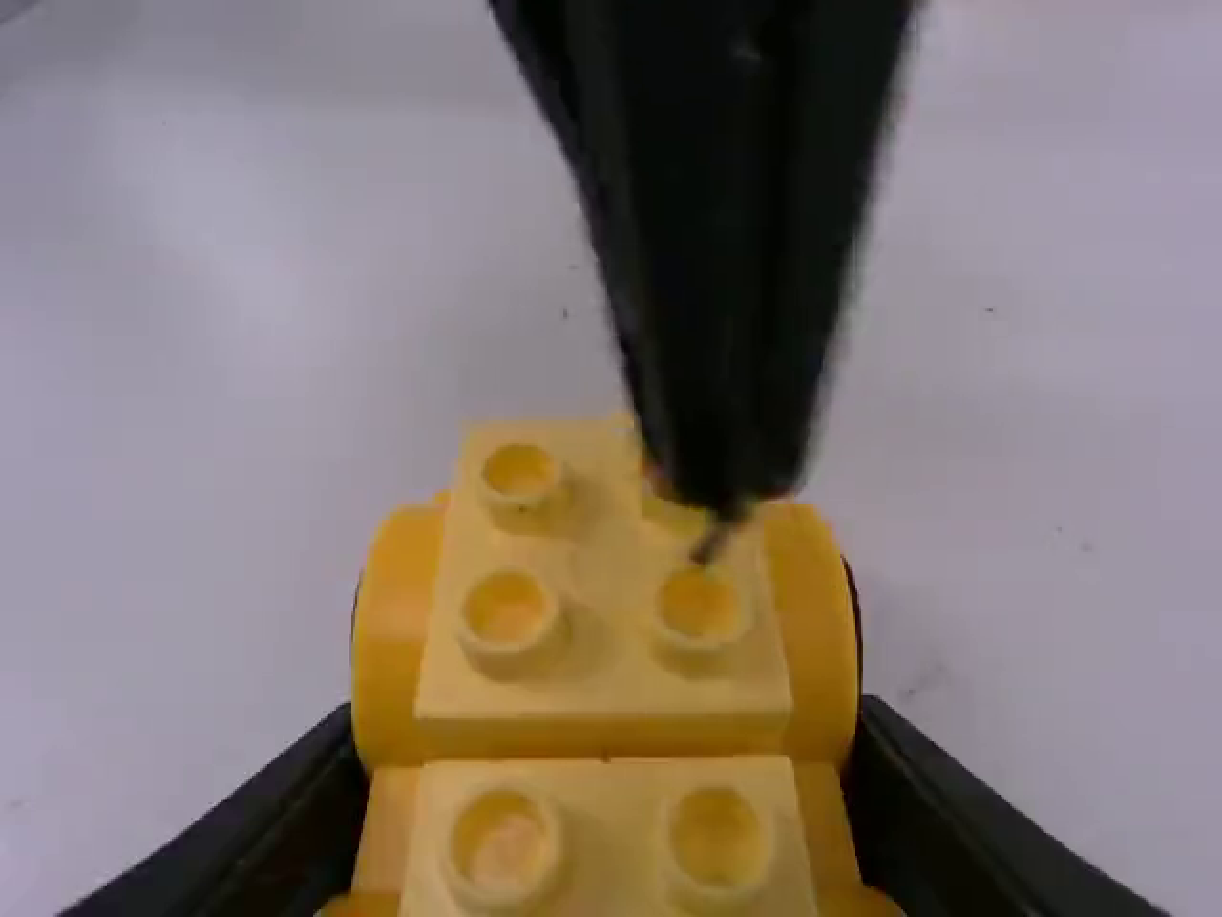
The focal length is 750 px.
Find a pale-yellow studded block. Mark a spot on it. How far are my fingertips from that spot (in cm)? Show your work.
Where the fingertips would meet: pixel (618, 742), depth ≈ 9.5 cm
Pale-yellow studded block: pixel (625, 835), depth ≈ 6.1 cm
Forward = object depth − fingertip depth = 6.1 − 9.5 = -3.4 cm
Right of the fingertips ≈ 0.0 cm
Down from the fingertips ≈ -0.5 cm
Straight-line distance = √(forward² + right² + down²) = √((-3.4)² + 0.0² + (-0.5)²) = 3.4 cm
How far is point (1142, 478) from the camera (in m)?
0.138
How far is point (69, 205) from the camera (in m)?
0.200
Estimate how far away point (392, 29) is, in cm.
28.3
